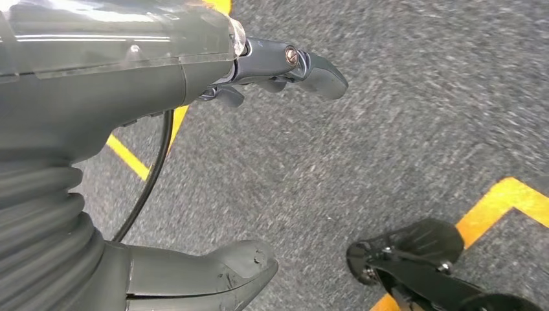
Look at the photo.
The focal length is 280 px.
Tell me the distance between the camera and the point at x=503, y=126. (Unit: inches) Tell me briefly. 18.4 inches, roughly.
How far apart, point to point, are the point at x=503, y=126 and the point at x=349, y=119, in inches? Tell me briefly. Roughly 10.1 inches.
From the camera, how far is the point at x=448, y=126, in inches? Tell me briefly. Its depth is about 19.7 inches.
